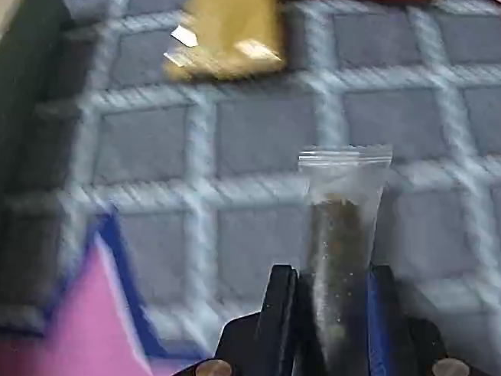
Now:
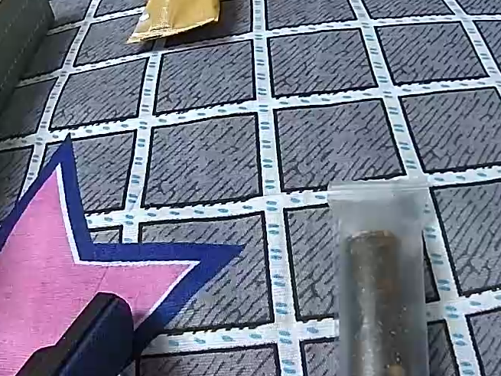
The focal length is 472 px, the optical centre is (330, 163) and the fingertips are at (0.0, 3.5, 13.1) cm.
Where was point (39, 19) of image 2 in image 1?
[54, 25]
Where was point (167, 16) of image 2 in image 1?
[216, 46]
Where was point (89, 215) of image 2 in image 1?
[148, 309]
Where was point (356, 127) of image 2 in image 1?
[445, 226]
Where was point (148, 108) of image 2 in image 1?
[206, 176]
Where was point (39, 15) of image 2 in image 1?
[54, 21]
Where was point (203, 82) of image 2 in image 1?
[268, 148]
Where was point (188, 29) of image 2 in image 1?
[245, 69]
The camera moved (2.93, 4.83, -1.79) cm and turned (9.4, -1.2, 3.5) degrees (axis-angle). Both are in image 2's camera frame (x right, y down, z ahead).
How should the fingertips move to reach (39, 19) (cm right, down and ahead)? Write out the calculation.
Same point in image 1: (54, 25)
Lens distortion: too large to triangulate
Depth ≈ 18.7 cm
Right of the camera ≈ -14.0 cm
Down from the camera ≈ -6.9 cm
Offset = (right, down, depth) − fingertips = (-14.0, -6.9, 18.7) − (0.0, 3.5, 13.1) = (-14.0, -10.4, 5.6) cm
Between the fingers? no
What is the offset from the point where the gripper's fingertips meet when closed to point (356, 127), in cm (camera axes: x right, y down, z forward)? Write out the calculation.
Same point in image 1: (445, 226)
Lens distortion: small
With the camera's turn undone = (445, 226) rotated by (-9.4, 1.2, -3.5) degrees = (466, 300)
Disparity in y = 300 − 127 = 173 px
Pixels from centre = 300 − 163 = 137 px
Depth = (focal length × move down − pixels from centre × move ahead) / disparity = (472 × 4.83 − 137 × (-1.79)) / 173 = (2279.76 − (-245.23)) / 173 = 2524.99 / 173 = 14.6 cm
Right of the camera = (x − centre x) × depth / focal length = (356 − 330) × 14.6 / 472 = 0.8 cm
Down from the camera = (y − centre y) × depth / focal length = (127 − 163) × 14.6 / 472 = -1.1 cm
Offset = (right, down, depth) − fingertips = (0.8, -1.1, 14.6) − (0.0, 3.5, 13.1) = (0.8, -4.6, 1.5) cm
Between the fingers? no
